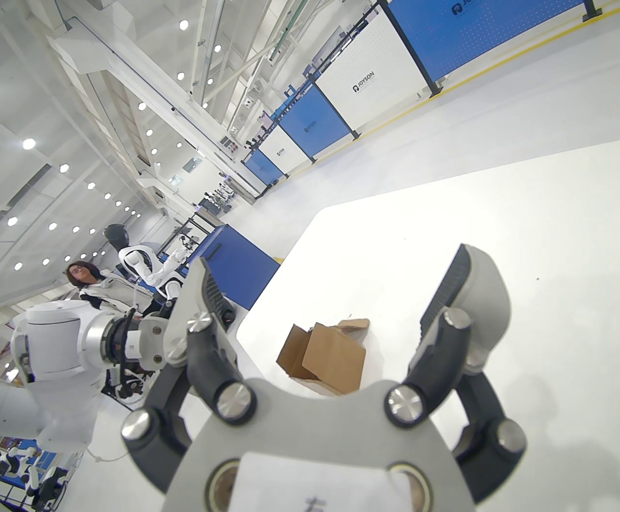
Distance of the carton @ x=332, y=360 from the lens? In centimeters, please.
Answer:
35.9 cm
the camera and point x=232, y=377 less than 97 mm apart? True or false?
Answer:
true
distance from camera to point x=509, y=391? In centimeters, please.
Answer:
24.1 cm
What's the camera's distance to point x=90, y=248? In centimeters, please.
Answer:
547.4 cm
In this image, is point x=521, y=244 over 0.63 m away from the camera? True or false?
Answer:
false
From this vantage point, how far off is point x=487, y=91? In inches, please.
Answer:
80.9 in
